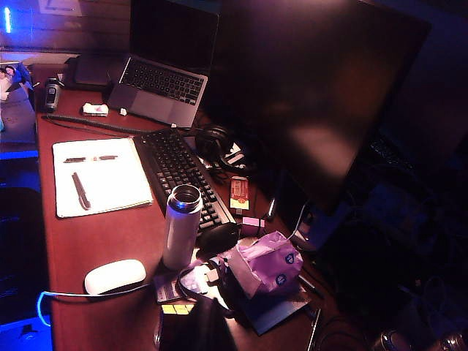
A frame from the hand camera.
(1) Against the keyboard at 171,164 as a reference, what is the depth of the white bottle relative to the camera? Answer farther or closer.
Solution: Closer
(2) Can you confirm whether the white bottle is wider than 0.2 m?
Solution: No
